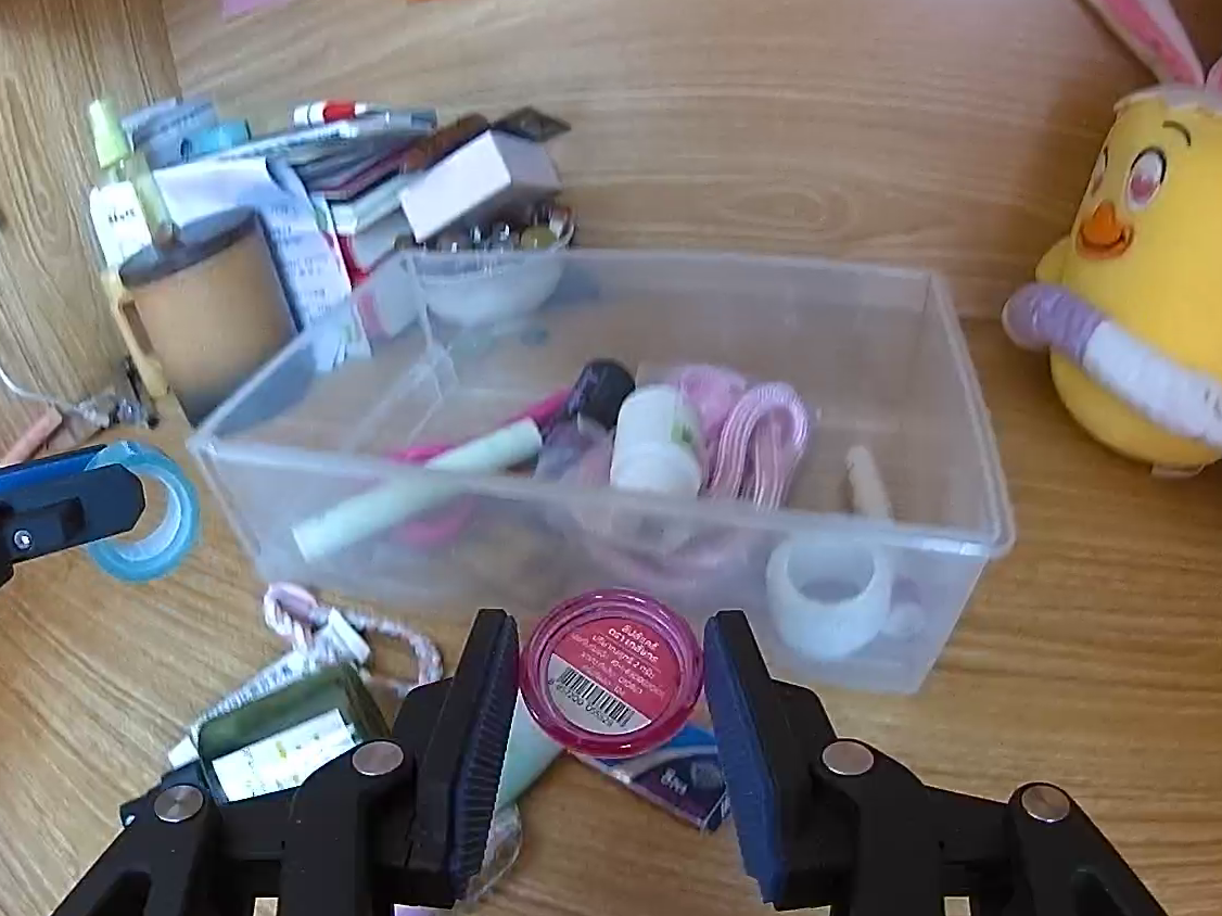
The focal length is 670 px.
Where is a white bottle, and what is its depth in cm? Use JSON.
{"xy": [657, 437], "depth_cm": 20.7}
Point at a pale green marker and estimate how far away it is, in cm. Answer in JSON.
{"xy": [412, 492], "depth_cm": 18.5}
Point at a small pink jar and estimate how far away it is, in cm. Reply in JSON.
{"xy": [613, 671], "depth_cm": 12.5}
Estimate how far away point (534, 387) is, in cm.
34.3
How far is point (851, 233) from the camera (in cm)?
36.3
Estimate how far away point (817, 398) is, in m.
0.303
